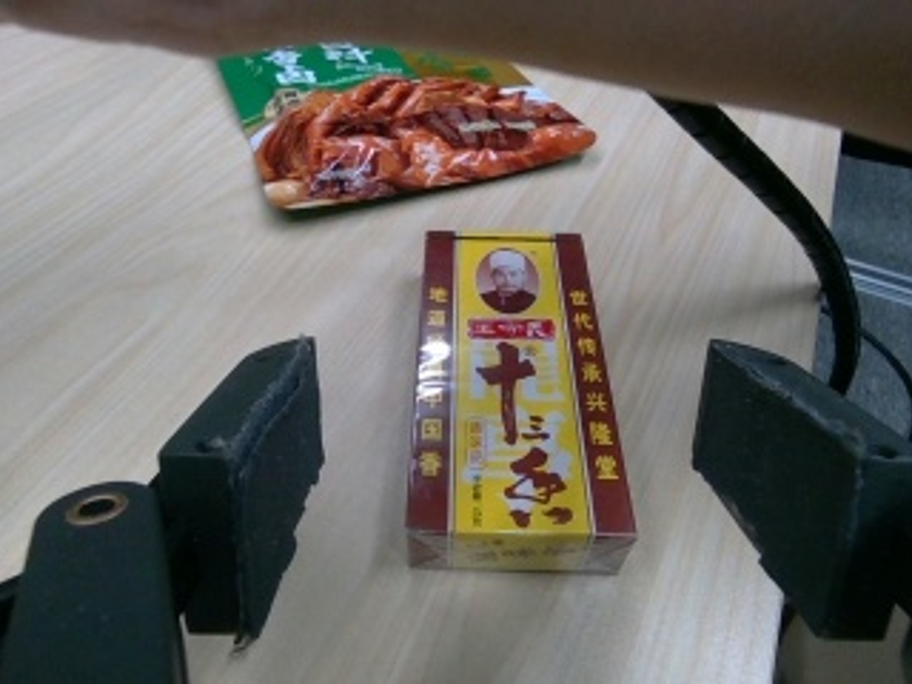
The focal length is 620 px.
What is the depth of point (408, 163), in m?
0.289
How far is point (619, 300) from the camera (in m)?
0.245
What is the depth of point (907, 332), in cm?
113.1
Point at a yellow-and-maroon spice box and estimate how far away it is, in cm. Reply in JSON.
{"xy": [520, 500], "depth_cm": 16.0}
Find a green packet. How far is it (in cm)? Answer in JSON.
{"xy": [374, 121], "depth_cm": 30.6}
